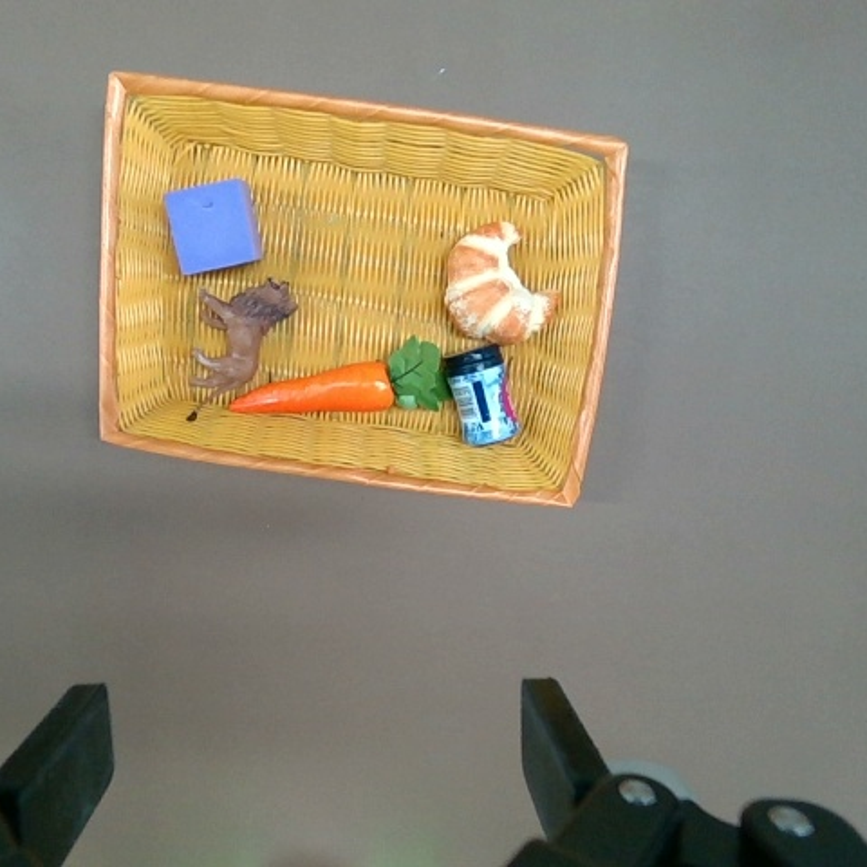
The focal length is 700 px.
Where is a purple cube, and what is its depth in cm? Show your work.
Location: (214, 230)
Edges: (205, 184), (221, 267)
Span in pixels = √((221 − 205)² + (267 − 184)²) = 85 px
Real span ≈ 6.4 cm
Distance from the camera = focal length × real span / span in pixels = 700 × 6.4 / 85 = 52.7 cm
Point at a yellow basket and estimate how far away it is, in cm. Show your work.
Location: (367, 190)
Edges: (101, 259), (608, 324)
Span in pixels = √((608 − 101)² + (324 − 259)²) = 511 px
Real span ≈ 39.8 cm
Distance from the camera = focal length × real span / span in pixels = 700 × 39.8 / 511 = 54.5 cm
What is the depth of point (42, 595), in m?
0.658
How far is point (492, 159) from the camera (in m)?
0.552
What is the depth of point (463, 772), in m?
0.679
